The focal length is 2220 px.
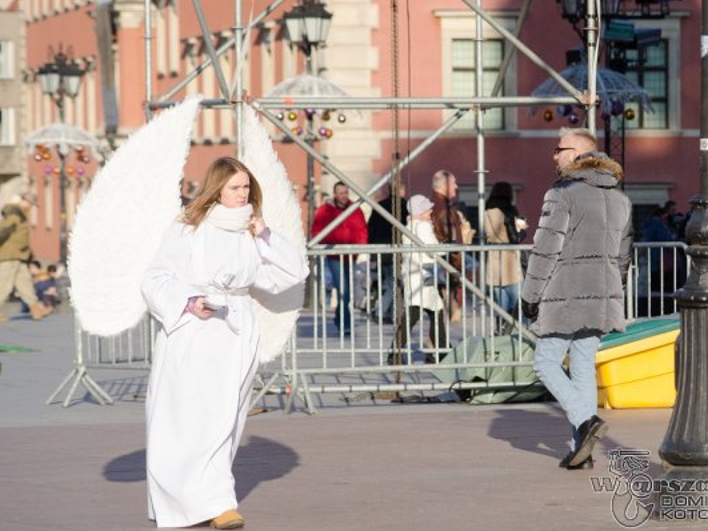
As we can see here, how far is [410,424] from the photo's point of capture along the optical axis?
14.0 m

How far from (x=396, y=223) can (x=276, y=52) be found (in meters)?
29.7

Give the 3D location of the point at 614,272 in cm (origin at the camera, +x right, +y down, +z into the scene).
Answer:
(137, 4, 1171)

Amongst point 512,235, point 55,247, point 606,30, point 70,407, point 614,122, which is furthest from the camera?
point 55,247

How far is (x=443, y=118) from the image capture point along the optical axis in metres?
41.5

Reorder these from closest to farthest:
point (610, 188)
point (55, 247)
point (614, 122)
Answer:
point (610, 188), point (614, 122), point (55, 247)

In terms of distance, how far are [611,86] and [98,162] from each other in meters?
32.1

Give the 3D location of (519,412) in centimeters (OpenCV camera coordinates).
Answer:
(109, 97, 1467)

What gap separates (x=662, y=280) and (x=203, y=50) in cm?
3249

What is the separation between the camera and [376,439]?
13.2 meters

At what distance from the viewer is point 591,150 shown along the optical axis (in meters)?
11.8

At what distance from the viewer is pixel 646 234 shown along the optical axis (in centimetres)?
3239

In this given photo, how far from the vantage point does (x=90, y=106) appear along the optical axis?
215 feet

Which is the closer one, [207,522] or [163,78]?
[207,522]

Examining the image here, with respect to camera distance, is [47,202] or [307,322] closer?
[307,322]

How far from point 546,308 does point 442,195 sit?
8042 mm

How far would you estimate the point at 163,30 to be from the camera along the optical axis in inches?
2111

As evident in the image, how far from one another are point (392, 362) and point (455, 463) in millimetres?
4832

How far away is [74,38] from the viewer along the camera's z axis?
224 feet

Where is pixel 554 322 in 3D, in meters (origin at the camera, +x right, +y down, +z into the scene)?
(1.05, 0.30, 11.61)

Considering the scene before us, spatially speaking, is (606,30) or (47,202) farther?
(47,202)

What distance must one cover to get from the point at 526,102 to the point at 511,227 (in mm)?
5514

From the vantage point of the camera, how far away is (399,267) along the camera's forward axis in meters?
16.5
